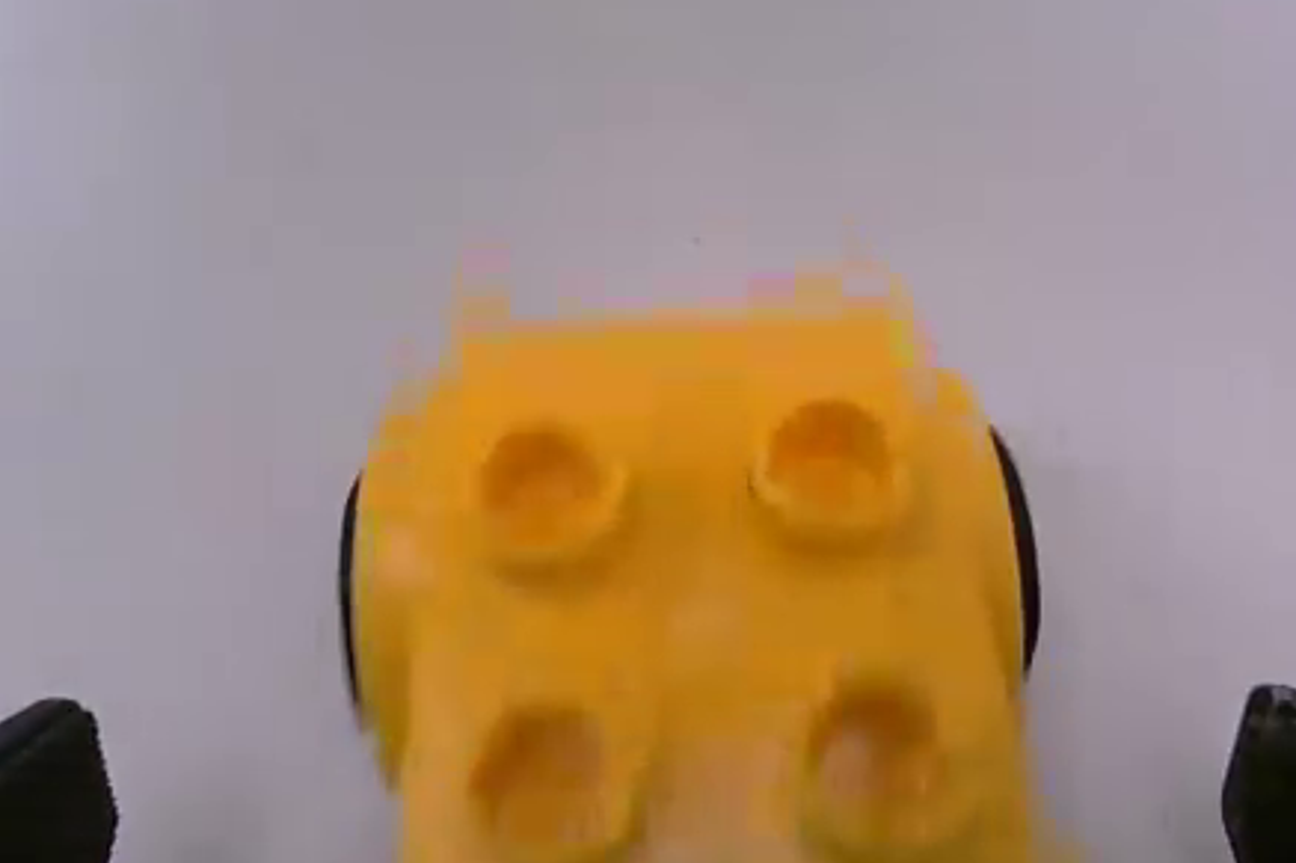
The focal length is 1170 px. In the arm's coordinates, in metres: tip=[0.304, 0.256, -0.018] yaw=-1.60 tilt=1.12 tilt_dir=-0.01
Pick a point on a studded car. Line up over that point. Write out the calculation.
Studded car: at (695, 647)
Where the gripper would land: (664, 760)
Error right in the picture ≈ 0.002 m
Error up in the picture ≈ -0.003 m
Picture right, in the arm's axes = (cos(yaw), sin(yaw)) = (cos(-1.60), sin(-1.60)) = (-0.029, -1.000)
Picture up, in the arm's axes = (-sin(yaw), cos(yaw)) = (1.000, -0.029)
Move = error right × picture right + error up × picture up = 0.002 × (-0.029, -1.000) + (-0.003) × (1.000, -0.029) = (-0.003, -0.002) m
Goal = tip + move = (0.304, 0.256) + (-0.003, -0.002) = (0.301, 0.254) m
Distance to move = √((-0.003)² + (-0.002)²) = 0.004 m
Lined up to begin with (within 0.02 m)? 0.004 < 0.02, so yes
